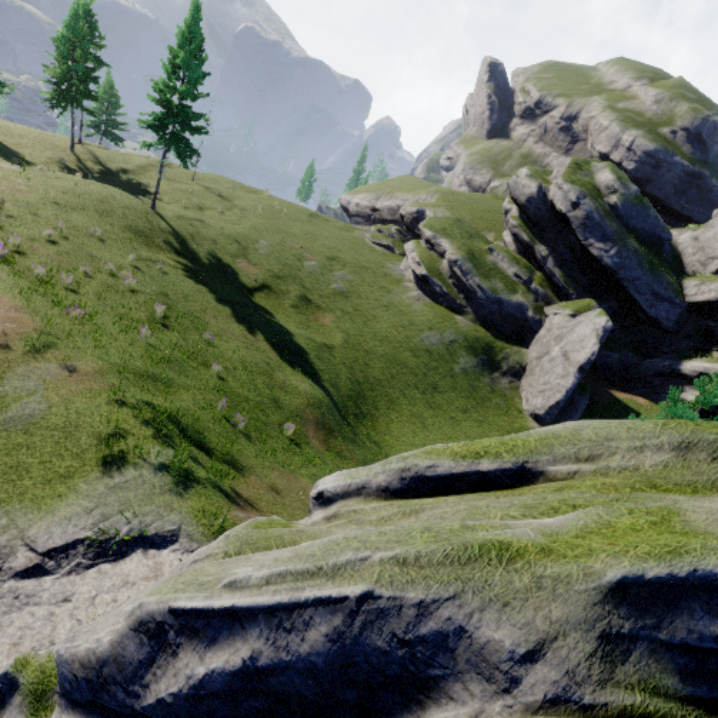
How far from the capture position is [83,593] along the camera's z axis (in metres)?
9.12

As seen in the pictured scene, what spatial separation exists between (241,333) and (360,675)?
24.3 meters

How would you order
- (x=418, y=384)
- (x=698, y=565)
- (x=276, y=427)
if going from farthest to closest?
(x=418, y=384)
(x=276, y=427)
(x=698, y=565)

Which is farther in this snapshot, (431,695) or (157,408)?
(157,408)

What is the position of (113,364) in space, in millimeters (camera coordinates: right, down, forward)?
(-8582, 160, 15456)

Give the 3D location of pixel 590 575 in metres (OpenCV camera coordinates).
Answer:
(1.91, 1.79, 4.08)

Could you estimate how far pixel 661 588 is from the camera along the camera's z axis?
12.9 feet

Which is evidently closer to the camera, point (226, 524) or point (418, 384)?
point (226, 524)

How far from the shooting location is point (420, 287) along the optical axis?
143ft

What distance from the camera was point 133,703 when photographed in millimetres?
5721

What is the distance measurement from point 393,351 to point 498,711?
31666 mm

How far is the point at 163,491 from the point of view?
1126cm

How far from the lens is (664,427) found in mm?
5826

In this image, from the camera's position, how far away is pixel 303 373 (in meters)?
27.5

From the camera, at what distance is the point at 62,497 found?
421 inches

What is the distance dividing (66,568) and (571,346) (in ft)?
112

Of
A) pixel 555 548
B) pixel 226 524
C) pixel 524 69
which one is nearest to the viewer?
pixel 555 548

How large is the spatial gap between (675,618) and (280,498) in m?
12.7

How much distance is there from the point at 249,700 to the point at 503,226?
50947 mm

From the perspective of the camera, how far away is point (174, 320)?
2319 cm

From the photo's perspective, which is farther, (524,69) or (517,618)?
(524,69)

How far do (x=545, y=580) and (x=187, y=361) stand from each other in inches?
727

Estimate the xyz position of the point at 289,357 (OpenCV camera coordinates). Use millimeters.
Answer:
(-4399, -180, 28143)
